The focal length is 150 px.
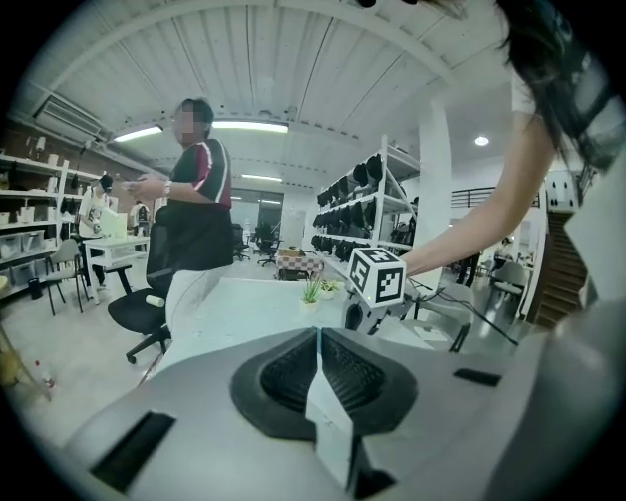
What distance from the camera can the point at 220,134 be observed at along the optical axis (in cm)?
246.7

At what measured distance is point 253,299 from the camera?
51.8 centimetres

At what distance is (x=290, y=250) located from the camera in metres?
2.201

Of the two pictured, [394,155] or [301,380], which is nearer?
[301,380]

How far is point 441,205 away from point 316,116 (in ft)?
7.453

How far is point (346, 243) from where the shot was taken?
1.729m

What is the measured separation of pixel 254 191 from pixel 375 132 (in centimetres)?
379.6

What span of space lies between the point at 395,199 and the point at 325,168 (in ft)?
10.838

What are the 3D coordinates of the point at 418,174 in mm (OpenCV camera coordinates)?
(1184, -871, 1385)

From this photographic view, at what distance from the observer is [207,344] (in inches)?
10.48

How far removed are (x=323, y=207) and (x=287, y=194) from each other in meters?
2.173

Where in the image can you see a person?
[194,196]

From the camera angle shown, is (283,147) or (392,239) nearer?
(392,239)

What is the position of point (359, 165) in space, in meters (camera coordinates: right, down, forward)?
(0.485, -0.904, 1.427)

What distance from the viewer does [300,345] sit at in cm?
8.3

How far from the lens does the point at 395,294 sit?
21.7 cm

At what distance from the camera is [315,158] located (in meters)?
3.461

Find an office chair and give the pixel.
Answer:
(137, 316)

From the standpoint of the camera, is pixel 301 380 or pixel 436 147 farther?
pixel 436 147
